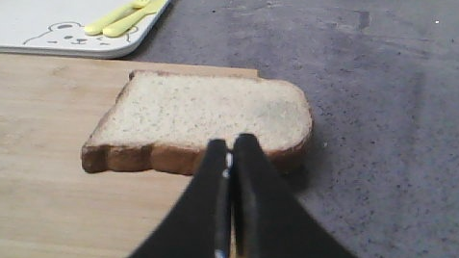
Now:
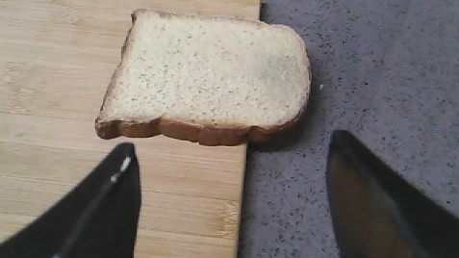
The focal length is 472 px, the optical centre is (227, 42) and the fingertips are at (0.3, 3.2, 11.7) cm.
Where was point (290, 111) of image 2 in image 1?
[292, 140]
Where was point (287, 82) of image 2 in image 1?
[287, 119]
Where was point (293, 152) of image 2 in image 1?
[300, 197]
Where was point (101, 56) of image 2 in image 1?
[94, 111]
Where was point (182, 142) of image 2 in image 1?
[174, 176]
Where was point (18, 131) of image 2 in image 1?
out of view
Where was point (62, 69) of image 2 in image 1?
[52, 120]
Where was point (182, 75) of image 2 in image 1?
[178, 114]
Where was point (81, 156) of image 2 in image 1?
[61, 187]
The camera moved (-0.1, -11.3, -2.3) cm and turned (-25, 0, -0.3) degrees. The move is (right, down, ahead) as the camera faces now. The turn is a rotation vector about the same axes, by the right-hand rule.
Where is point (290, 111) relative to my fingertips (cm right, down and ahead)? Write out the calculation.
In image 1: (292, 140)
Lens distortion: small
Corrected for the turn = (292, 140) rotated by (25, 0, 0.3) degrees = (292, -69)
Shift in y = -69 - 111 = -180 px
Pixels from centre = -69 - 42 = -111 px
Depth = (focal length * move down - pixels from centre * move ahead) / shift = (472 * (-11.3) - (-111) * (-2.3)) / (-180) = (-5333.6 - 255.3) / (-180) = -5588.9 / (-180) = 31.0 cm
Right of the camera = (x - centre x) * depth / focal length = (290 - 227) * 31.0 / 472 = 4.1 cm
Down from the camera = (y - centre y) * depth / focal length = (111 - 42) * 31.0 / 472 = 4.5 cm
From the fingertips = (right, down, depth) - fingertips = (4.1, 4.5, 31.0) - (0.3, 3.2, 11.7) = (3.8, 1.3, 19.3) cm
Between the fingers? no
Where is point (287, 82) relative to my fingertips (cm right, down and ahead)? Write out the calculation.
In image 1: (287, 119)
Lens distortion: small
Corrected for the turn = (287, 119) rotated by (25, 0, 0.3) degrees = (289, -91)
Shift in y = -91 - 82 = -173 px
Pixels from centre = -91 - 42 = -133 px
Depth = (focal length * move down - pixels from centre * move ahead) / shift = (472 * (-11.3) - (-133) * (-2.3)) / (-173) = (-5333.6 - 305.9) / (-173) = -5639.5 / (-173) = 32.6 cm
Right of the camera = (x - centre x) * depth / focal length = (287 - 227) * 32.6 / 472 = 4.1 cm
Down from the camera = (y - centre y) * depth / focal length = (82 - 42) * 32.6 / 472 = 2.8 cm
From the fingertips = (right, down, depth) - fingertips = (4.1, 2.8, 32.6) - (0.3, 3.2, 11.7) = (3.8, -0.4, 20.9) cm
Between the fingers? no
